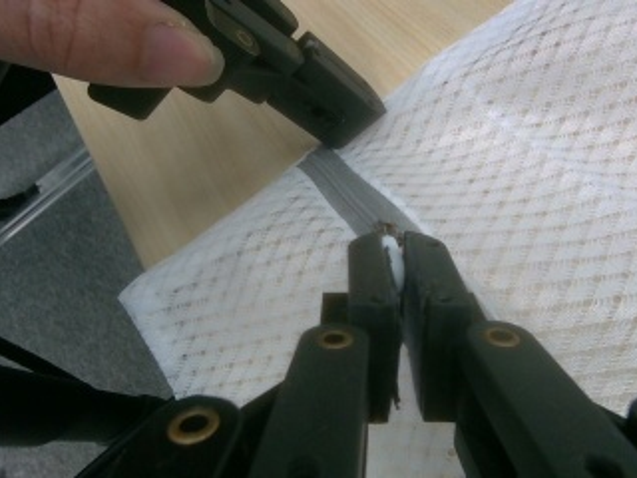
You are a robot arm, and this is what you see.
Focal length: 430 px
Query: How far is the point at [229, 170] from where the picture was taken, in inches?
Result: Looks like 7.4 inches.
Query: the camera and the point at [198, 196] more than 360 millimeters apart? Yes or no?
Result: no
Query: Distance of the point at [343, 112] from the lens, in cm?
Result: Its depth is about 14.9 centimeters.
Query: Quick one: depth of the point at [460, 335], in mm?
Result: 71 millimeters.
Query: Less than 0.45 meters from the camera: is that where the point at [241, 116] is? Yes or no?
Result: yes
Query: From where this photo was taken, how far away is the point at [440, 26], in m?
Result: About 0.177 meters from the camera.
